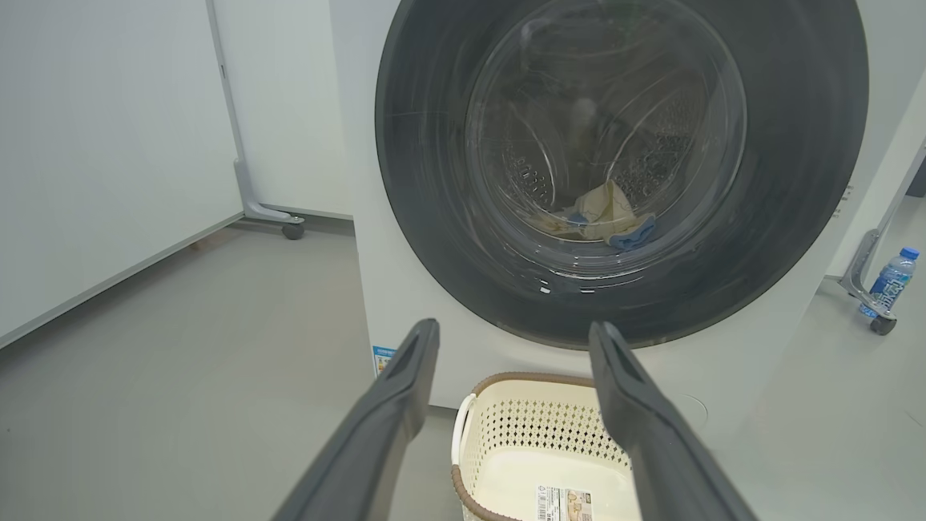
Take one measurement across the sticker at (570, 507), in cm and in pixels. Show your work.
Real span ≈ 7.6 cm
Edge pixels: (537, 504), (591, 509)
Span in the image = √((591 − 537)² + (509 − 504)²) = 54 px
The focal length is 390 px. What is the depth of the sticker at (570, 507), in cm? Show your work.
Distance = focal length × real span ÷ span in the image = 390 × 7.6 ÷ 54 = 54.9 cm
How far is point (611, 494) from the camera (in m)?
0.563
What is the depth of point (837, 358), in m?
0.892
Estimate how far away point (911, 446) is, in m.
0.676
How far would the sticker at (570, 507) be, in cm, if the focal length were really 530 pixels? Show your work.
Distance = focal length × real span ÷ span in the image = 530 × 7.6 ÷ 54 = 74.6 cm
